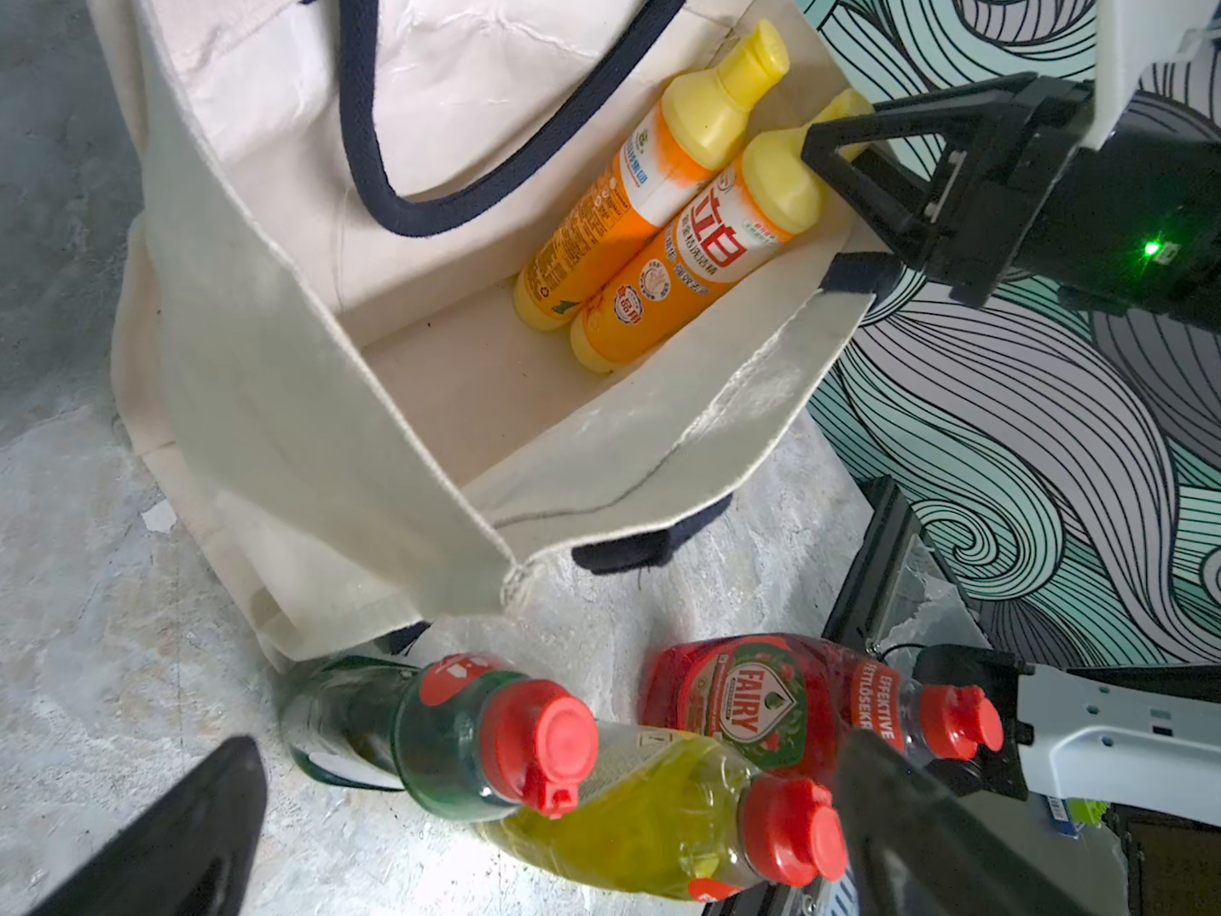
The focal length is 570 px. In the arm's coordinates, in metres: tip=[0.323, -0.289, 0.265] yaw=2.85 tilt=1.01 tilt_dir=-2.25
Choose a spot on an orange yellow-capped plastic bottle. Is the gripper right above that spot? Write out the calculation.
Orange yellow-capped plastic bottle: pixel (681, 143)
Where the gripper would land: (359, 730)
Offset right in the picture ≈ 0.129 m
Offset up in the picture ≈ 0.276 m
Picture right, in the arm's axes = (cos(yaw), sin(yaw)) = (cos(2.85), sin(2.85)) = (-0.958, 0.287)
Picture up, in the arm's axes = (-sin(yaw), cos(yaw)) = (-0.287, -0.958)
Move = offset right × picture right + offset up × picture up = 0.129 × (-0.958, 0.287) + 0.276 × (-0.287, -0.958) = (-0.203, -0.227) m
Target = tip + move = (0.323, -0.289) + (-0.203, -0.227) = (0.120, -0.516) m
Length of the move = √((-0.203)² + (-0.227)²) = 0.305 m
Lined up (within 0.02 m)? 0.305 ≥ 0.02, so no
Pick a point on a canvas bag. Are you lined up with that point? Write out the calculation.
Canvas bag: pixel (380, 445)
Where the gripper would land: (359, 730)
Offset right in the picture ≈ -0.028 m (measured parallel to the ground, though from here the point appears right of the landing spot)
Offset up in the picture ≈ 0.054 m
Picture right, in the arm's axes = (cos(yaw), sin(yaw)) = (cos(2.85), sin(2.85)) = (-0.958, 0.287)
Picture up, in the arm's axes = (-sin(yaw), cos(yaw)) = (-0.287, -0.958)
Move = offset right × picture right + offset up × picture up = -0.028 × (-0.958, 0.287) + 0.054 × (-0.287, -0.958) = (0.011, -0.060) m
Target = tip + move = (0.323, -0.289) + (0.011, -0.060) = (0.334, -0.349) m
Length of the move = √(0.011² + (-0.060)²) = 0.061 m
Lined up (within 0.02 m)? 0.061 ≥ 0.02, so no
